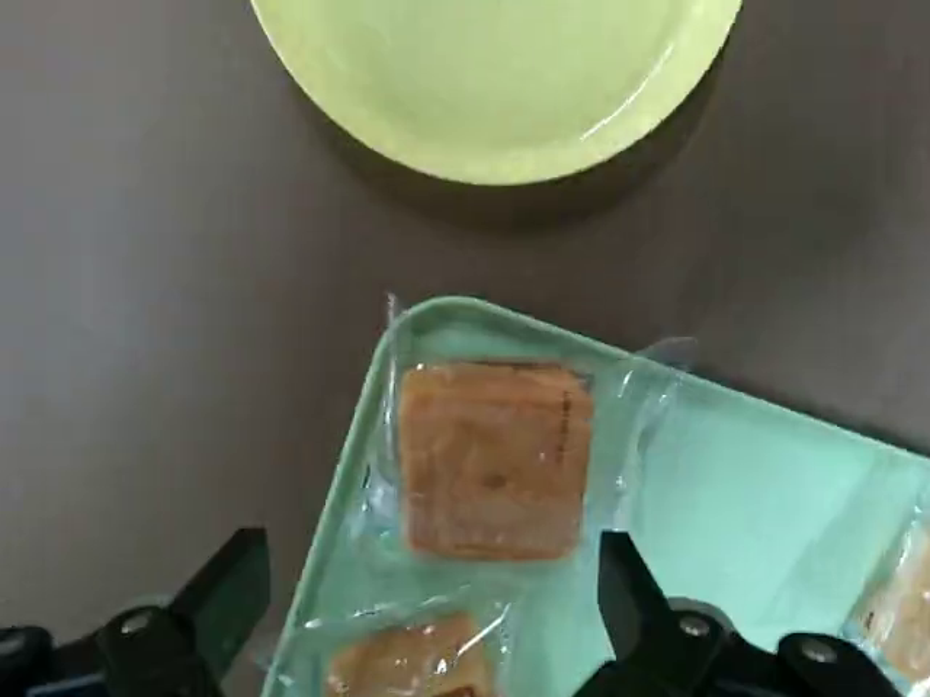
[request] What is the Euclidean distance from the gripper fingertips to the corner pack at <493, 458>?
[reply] 5.9 centimeters
